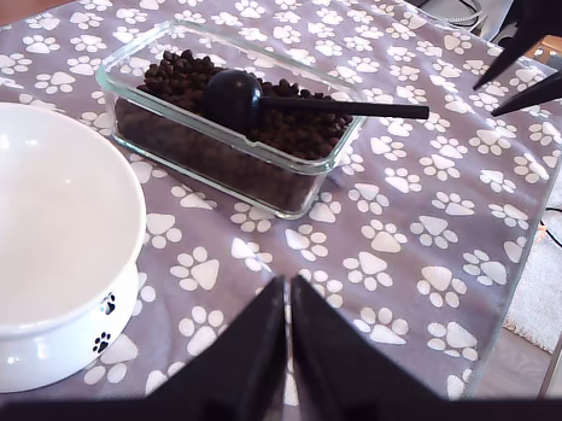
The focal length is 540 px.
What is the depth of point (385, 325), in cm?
33.8
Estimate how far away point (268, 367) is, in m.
0.097
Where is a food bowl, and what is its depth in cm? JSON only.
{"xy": [1, 241], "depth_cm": 28.7}
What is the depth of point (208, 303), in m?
0.329
